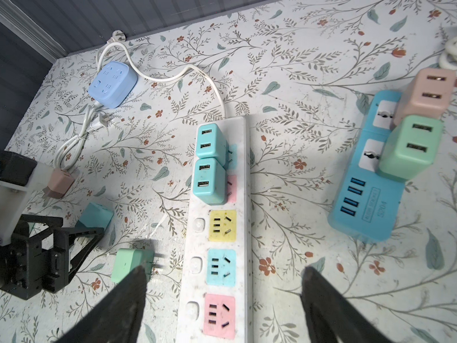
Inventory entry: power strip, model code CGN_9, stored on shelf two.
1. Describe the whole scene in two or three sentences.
A long white power strip with yellow, blue and pink socket panels lies on a surface covered in a floral pattern, with two teal plug-like blocks at its far end. To the right is a blue strip with slots and pink and green blocks on it, and to the left are a black gripper-like device, a green plug, a teal block and a blue box on a white cord. Two dark, blurry gripper fingers show at the bottom edge.
2. With 20 centimetres more along my pointing direction, would I still be short of the blue strip at pixel column 366, row 193? Answer yes or no.
No.
3. Compute the lateral displacement of the blue strip at pixel column 366, row 193 from the center of the fingertips. Round it.
The lateral move that lines the hand up with the blue strip at pixel column 366, row 193 is 15 centimetres right.
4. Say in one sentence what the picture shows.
The picture shows power strips and pastel-coloured plugs on a floral-patterned surface, with a black gripper-like device at the left and blurry gripper fingers at the bottom.
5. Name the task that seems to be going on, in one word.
Plugging
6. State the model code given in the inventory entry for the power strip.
The model code is CGN_9.
